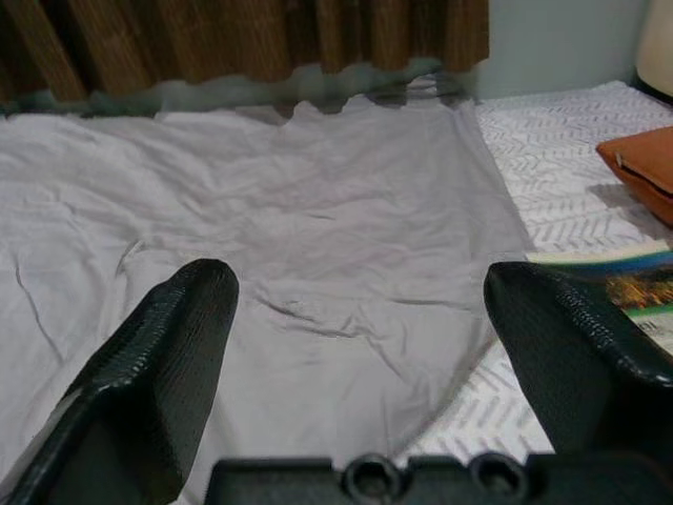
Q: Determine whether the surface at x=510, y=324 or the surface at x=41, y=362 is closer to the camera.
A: That would be the surface at x=510, y=324.
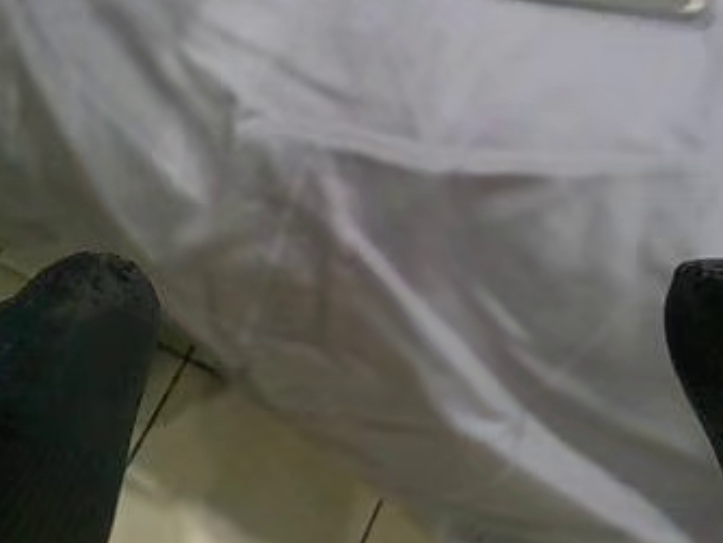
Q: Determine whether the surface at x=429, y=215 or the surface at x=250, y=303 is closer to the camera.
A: That would be the surface at x=429, y=215.
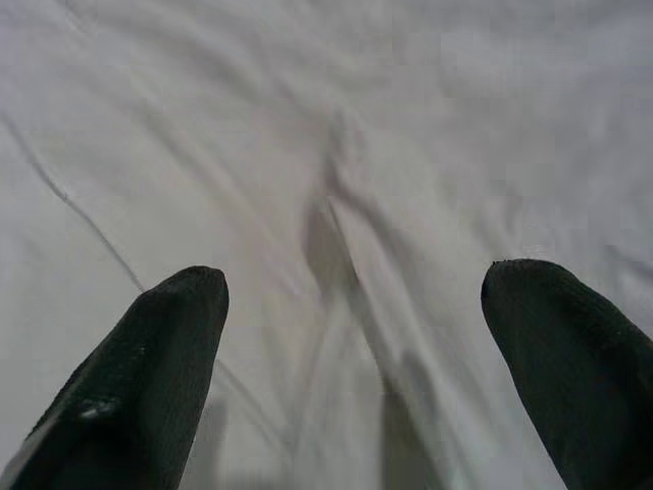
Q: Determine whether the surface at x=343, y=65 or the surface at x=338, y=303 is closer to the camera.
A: That would be the surface at x=338, y=303.
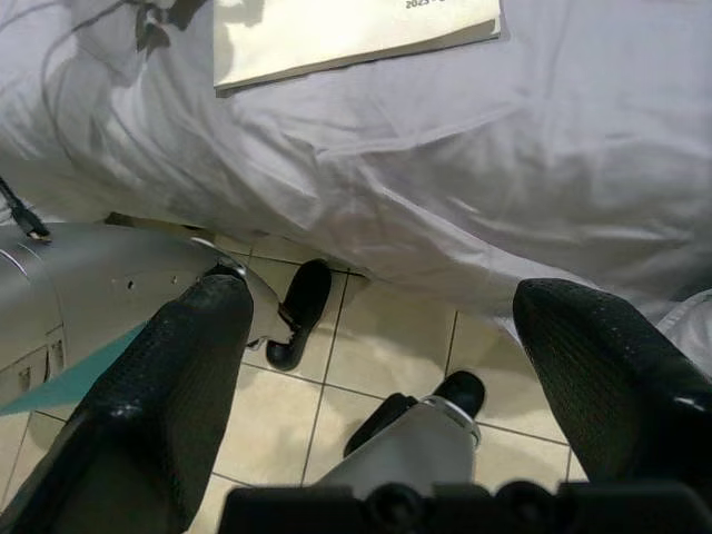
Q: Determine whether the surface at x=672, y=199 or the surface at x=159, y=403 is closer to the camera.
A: That would be the surface at x=159, y=403.
